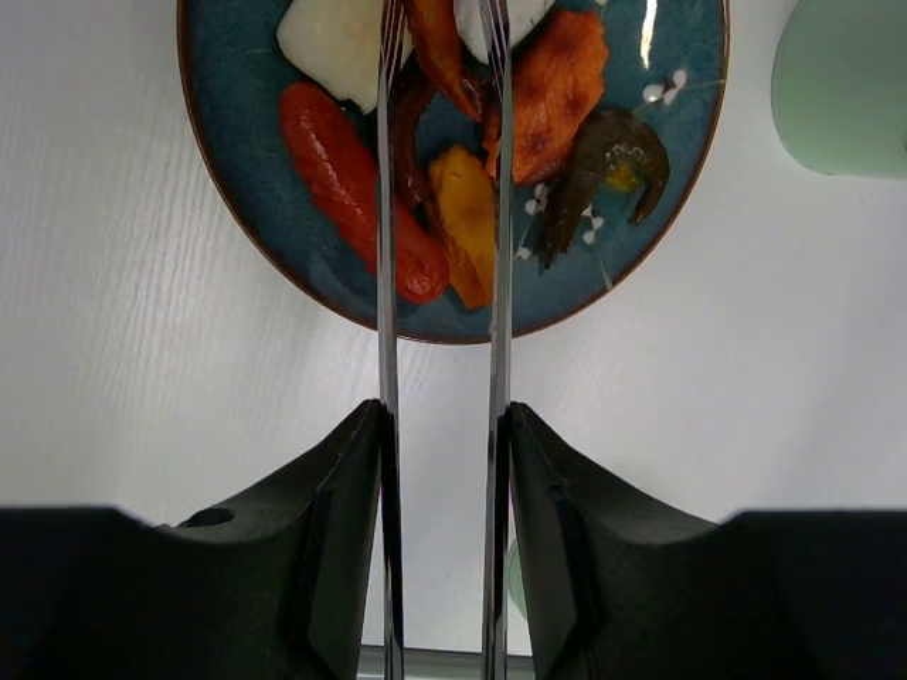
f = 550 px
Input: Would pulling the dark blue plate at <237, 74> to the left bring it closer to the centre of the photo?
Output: No.
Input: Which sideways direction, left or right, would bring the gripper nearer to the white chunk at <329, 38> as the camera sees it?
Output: Left.
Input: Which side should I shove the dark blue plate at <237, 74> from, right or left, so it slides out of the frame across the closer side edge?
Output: Right.
